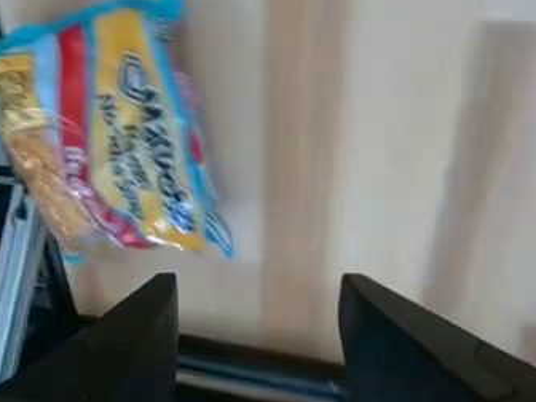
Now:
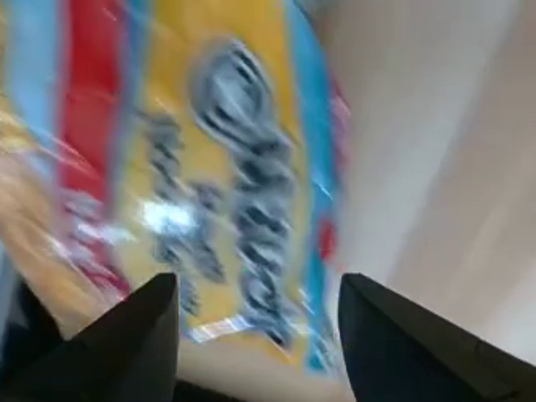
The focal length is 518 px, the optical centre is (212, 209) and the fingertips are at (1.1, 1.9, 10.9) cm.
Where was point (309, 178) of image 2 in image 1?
[171, 108]
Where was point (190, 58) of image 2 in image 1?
[116, 66]
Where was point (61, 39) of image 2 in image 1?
[58, 67]
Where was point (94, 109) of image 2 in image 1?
[76, 98]
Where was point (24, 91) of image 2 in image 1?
[43, 94]
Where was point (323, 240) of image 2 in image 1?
[192, 146]
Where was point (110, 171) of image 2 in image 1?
[86, 129]
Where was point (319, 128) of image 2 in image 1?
[169, 84]
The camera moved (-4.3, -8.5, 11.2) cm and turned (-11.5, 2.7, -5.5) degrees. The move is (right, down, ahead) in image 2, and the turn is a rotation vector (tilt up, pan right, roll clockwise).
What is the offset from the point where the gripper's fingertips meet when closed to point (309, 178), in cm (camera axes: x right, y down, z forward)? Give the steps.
Same point in image 1: (171, 108)
Lens distortion: small
Without the rotation = (171, 108) rotated by (11.5, -2.7, 5.5) degrees = (159, -12)
Parallax in y = -12 - 178 = -190 px
Pixels from centre = -12 - 209 = -221 px
Depth = (focal length * move down - pixels from centre * move ahead) / parallax = (518 * (-8.5) - (-221) * 11.2) / (-190) = (-4403 - (-2475.2)) / (-190) = -1927.8 / (-190) = 10.1 cm
Right of the camera = (x - centre x) * depth / focal length = (309 - 212) * 10.1 / 518 = 1.9 cm
Down from the camera = (y - centre y) * depth / focal length = (178 - 209) * 10.1 / 518 = -0.6 cm
From the fingertips = (right, down, depth) - fingertips = (1.9, -0.6, 10.1) - (1.1, 1.9, 10.9) = (0.8, -2.5, -0.8) cm
Would the fingertips close on that exact spot? no
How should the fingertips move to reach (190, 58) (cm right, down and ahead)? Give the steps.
Same point in image 1: (116, 66)
Lens distortion: small
Without the rotation = (116, 66) rotated by (11.5, -2.7, 5.5) degrees = (102, -67)
Parallax in y = -67 - 58 = -125 px
Pixels from centre = -67 - 209 = -276 px
Depth = (focal length * move down - pixels from centre * move ahead) / parallax = (518 * (-8.5) - (-276) * 11.2) / (-125) = (-4403 - (-3091.2)) / (-125) = -1311.8 / (-125) = 10.5 cm
Right of the camera = (x - centre x) * depth / focal length = (190 - 212) * 10.5 / 518 = -0.4 cm
Down from the camera = (y - centre y) * depth / focal length = (58 - 209) * 10.5 / 518 = -3.1 cm
From the fingertips = (right, down, depth) - fingertips = (-0.4, -3.1, 10.5) - (1.1, 1.9, 10.9) = (-1.5, -5.0, -0.4) cm
Would the fingertips close on that exact spot? no
